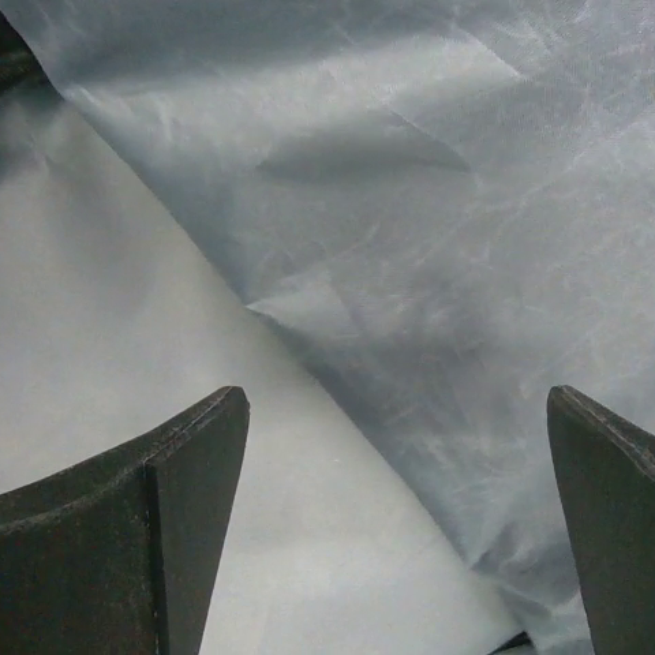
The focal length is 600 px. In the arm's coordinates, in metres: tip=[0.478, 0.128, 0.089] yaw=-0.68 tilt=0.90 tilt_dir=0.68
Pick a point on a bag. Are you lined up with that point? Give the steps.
Bag: at (393, 212)
Going straight down, the gripper lands at: (362, 381)
Gap right in the image ≈ 0.008 m
Gap up in the image ≈ 0.054 m
Image right, in the arm's axes = (cos(yaw), sin(yaw)) = (cos(-0.68), sin(-0.68)) = (0.778, -0.629)
Image up, in the arm's axes = (-sin(yaw), cos(yaw)) = (0.629, 0.778)
Move = gap right · image right + gap up · image up = 0.008 · (0.778, -0.629) + 0.054 · (0.629, 0.778) = (0.040, 0.037) m
New position = tip + move = (0.478, 0.128) + (0.040, 0.037) = (0.518, 0.165) m
Length of the move = √(0.040² + 0.037²) = 0.054 m
Lined up (within 0.02 m)? 0.054 ≥ 0.02, so no
